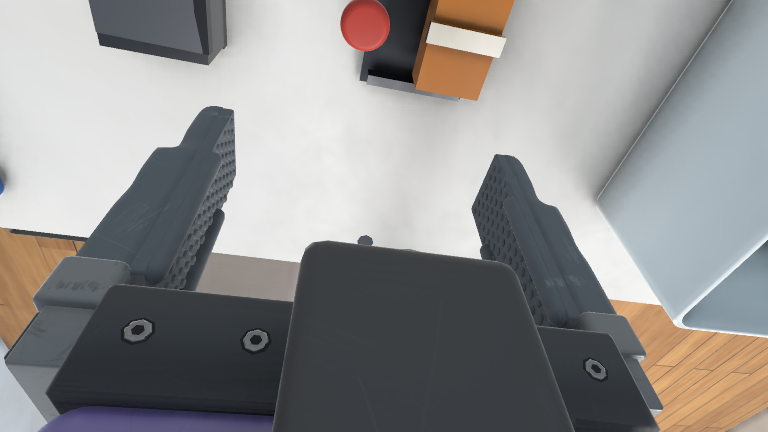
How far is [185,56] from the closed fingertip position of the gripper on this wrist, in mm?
174

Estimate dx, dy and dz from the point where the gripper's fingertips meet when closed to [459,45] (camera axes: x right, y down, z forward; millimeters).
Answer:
(54, -85, 96)

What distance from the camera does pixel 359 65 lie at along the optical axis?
0.31 meters

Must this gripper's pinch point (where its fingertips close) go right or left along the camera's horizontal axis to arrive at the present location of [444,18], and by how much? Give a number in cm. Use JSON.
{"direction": "right", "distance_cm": 4.4}

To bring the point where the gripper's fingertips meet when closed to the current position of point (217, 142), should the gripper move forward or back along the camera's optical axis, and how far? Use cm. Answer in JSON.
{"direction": "back", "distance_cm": 3.2}

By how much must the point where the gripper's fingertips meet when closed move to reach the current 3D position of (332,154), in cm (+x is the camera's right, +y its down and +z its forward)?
(-3.8, -3.4, 20.2)

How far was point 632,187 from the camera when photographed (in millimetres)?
351

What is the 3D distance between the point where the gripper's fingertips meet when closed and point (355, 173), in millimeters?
218

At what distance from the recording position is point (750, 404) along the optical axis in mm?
2664

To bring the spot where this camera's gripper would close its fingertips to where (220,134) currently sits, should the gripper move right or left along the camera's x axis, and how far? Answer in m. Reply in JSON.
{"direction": "left", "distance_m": 0.043}

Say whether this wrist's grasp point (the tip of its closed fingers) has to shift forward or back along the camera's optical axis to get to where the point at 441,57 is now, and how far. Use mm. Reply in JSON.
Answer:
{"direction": "forward", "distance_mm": 106}

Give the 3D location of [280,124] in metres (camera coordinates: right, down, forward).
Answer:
(-0.086, -0.076, 0.339)

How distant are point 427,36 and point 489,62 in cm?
4.6

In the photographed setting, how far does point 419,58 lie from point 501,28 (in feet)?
0.18

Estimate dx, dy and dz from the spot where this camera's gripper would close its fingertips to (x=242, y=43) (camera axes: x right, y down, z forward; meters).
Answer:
(-0.095, -0.105, 0.140)

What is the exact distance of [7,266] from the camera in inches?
65.02

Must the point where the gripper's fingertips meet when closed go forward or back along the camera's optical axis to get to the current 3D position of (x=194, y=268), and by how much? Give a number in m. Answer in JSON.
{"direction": "back", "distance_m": 0.042}

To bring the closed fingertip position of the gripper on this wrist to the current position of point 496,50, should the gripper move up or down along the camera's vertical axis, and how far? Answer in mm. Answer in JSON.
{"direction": "up", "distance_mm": 83}

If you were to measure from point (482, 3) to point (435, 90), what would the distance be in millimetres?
58

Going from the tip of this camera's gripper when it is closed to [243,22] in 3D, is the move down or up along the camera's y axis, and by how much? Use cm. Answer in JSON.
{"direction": "up", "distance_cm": 11.6}
